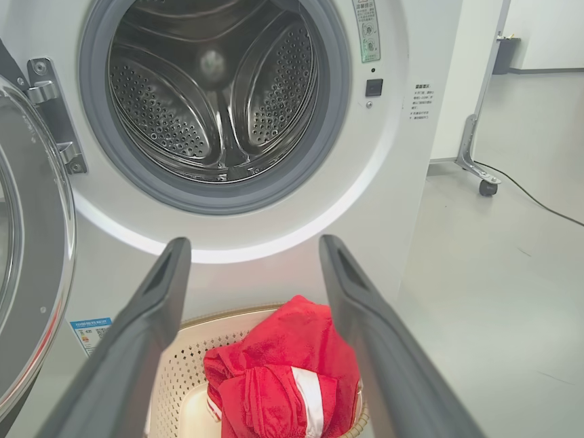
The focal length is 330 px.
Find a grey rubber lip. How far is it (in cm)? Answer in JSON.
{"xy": [220, 199], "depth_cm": 43.9}
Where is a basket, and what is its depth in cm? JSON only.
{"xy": [182, 418], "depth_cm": 47.1}
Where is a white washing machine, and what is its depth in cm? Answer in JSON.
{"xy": [230, 72], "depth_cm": 66.1}
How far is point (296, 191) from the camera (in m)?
0.45
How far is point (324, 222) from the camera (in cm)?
46.5
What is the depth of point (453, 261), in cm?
76.6
